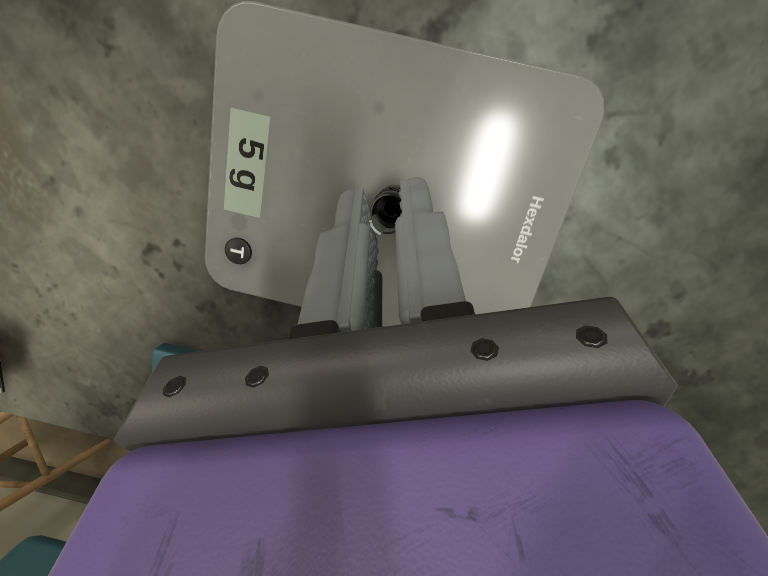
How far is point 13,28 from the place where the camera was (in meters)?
0.22

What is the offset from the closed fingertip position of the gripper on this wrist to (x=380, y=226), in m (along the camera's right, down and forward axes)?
(-0.003, 0.005, 0.005)

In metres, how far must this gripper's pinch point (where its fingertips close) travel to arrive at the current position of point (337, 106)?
0.09

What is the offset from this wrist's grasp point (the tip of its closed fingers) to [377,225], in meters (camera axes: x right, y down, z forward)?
(-0.005, 0.005, 0.001)

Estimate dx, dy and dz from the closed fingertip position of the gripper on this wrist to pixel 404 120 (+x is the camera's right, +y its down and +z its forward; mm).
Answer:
(10, -63, 48)

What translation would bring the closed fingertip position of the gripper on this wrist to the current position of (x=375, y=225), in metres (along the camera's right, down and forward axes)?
(-0.005, 0.006, -0.003)

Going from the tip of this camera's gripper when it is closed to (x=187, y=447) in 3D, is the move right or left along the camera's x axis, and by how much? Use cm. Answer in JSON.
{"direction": "left", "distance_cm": 3.5}

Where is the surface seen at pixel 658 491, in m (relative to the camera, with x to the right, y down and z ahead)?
(0.032, 0.024, 0.041)

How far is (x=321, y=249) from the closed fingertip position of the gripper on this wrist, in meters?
0.05

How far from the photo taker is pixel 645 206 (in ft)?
0.71

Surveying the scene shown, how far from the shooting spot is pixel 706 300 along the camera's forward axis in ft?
0.76

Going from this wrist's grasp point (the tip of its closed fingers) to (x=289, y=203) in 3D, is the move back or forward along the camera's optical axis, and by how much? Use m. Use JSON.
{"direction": "forward", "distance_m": 0.069}

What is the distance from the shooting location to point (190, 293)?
10.42 inches

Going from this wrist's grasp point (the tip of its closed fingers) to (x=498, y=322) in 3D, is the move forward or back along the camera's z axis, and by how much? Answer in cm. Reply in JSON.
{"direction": "back", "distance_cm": 8.5}

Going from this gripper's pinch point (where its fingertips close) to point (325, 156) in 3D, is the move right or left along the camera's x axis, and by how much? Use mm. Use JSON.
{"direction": "left", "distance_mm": 37}

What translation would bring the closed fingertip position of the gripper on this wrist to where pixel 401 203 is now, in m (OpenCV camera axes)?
(0.005, 0.002, -0.024)

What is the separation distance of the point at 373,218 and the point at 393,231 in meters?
0.01

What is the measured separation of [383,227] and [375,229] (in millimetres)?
15

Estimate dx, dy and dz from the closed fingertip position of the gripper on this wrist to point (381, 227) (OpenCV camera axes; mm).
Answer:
(-3, 5, 4)
